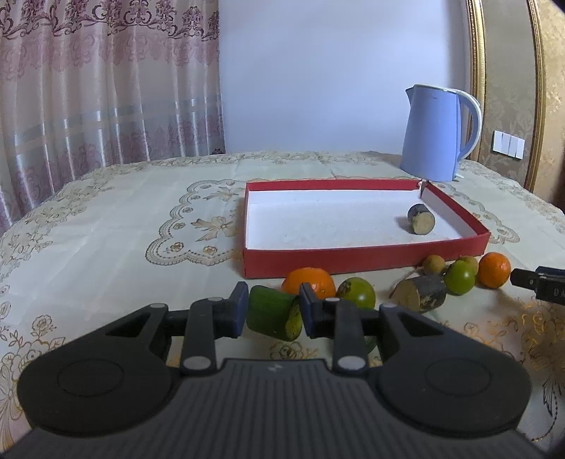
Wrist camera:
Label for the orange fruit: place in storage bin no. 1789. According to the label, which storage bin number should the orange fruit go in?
Bin no. 1789
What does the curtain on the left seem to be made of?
The curtain seems to be made of fabric.
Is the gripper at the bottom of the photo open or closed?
The gripper is open, with its two jaws apart.
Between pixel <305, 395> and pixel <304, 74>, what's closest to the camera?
pixel <305, 395>
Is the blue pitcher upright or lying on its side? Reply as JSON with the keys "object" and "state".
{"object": "blue pitcher", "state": "upright"}
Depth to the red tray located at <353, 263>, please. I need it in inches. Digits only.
9.8
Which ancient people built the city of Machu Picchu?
The Inca built Machu Picchu.
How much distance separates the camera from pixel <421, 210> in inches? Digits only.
12.4
